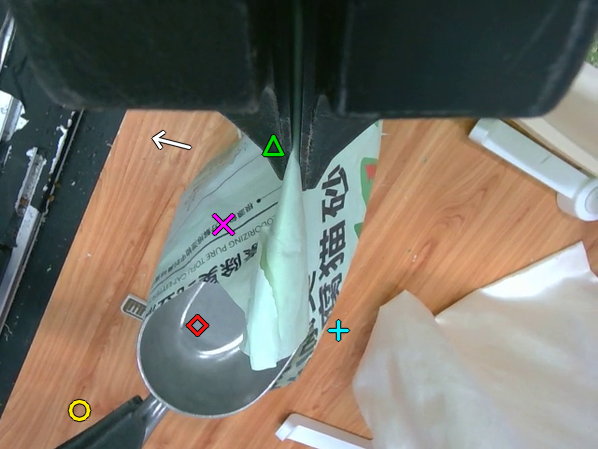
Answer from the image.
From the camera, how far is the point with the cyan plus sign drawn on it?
About 18.5 inches

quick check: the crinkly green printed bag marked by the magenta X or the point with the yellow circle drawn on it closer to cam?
The crinkly green printed bag marked by the magenta X

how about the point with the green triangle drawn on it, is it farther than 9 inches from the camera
No

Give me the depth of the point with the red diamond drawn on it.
About 8.2 inches

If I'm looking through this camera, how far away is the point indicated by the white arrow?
About 13.7 inches

